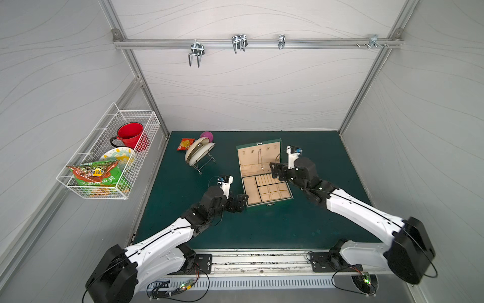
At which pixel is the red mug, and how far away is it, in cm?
(132, 135), 66.4 cm
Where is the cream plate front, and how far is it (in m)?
(207, 148), 0.916 m
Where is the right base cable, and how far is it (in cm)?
(306, 255), 75.9 cm
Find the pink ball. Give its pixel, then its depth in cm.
(208, 134), 114.5 cm
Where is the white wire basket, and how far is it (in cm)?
(131, 134), 68.1 cm
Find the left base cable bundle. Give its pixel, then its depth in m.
(160, 290), 0.698 m
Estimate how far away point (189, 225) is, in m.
0.57
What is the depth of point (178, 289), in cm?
68.3
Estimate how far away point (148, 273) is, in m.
0.50
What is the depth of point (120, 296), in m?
0.40
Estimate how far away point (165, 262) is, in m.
0.56
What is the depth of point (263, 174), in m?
0.96
